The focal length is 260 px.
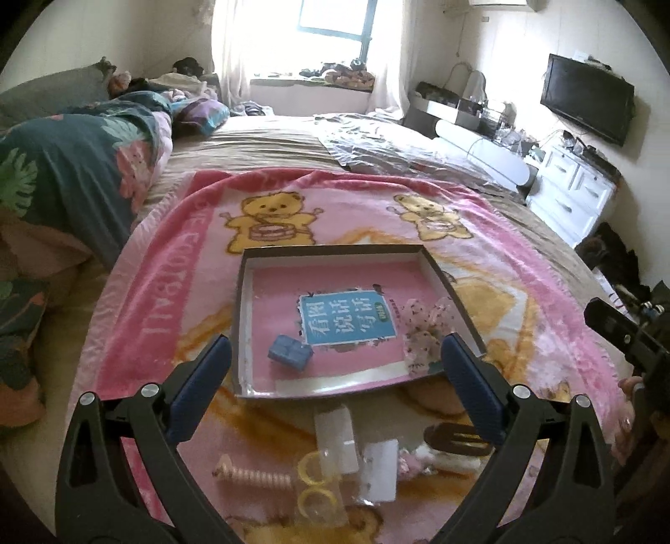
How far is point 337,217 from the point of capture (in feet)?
1.747

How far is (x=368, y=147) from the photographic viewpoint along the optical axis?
967 millimetres

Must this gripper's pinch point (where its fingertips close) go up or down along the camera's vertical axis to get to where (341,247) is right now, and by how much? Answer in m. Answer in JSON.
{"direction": "up", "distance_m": 0.065}

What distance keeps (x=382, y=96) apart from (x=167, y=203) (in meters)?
2.657

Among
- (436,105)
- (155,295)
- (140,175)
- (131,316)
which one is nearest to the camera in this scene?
(131,316)

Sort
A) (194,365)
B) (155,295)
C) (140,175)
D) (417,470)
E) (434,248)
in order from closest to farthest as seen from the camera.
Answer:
(194,365) < (417,470) < (155,295) < (140,175) < (434,248)

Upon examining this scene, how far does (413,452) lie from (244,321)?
248 mm

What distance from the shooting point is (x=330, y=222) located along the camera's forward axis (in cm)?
51.4

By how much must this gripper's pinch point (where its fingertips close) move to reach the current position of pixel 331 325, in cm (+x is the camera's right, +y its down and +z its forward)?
(-0.4, 4.0, 19.6)

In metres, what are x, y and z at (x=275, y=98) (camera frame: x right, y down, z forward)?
(-0.605, -1.728, 2.187)

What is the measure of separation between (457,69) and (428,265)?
3.015 m

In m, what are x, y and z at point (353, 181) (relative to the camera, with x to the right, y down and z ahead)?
(0.050, -0.224, 0.650)

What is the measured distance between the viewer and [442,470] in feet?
0.607

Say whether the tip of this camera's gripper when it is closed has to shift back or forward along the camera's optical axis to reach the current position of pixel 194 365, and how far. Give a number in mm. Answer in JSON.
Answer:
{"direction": "back", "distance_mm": 50}

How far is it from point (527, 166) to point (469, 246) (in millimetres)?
1378

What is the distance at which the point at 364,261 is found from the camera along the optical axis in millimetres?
423

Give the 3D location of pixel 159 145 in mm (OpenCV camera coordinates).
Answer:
(-363, -252, 402)

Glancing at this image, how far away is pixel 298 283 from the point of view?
0.378m

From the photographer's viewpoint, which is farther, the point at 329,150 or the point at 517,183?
the point at 517,183

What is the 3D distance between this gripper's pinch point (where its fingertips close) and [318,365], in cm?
17.3

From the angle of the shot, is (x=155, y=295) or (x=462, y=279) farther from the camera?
(x=462, y=279)

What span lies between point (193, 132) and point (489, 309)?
1.220 meters

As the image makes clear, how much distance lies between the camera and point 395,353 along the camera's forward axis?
1.007 ft

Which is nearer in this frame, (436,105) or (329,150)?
(329,150)

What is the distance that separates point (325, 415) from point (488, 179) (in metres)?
1.143

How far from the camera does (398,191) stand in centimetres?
66.5

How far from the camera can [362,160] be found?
74.9cm
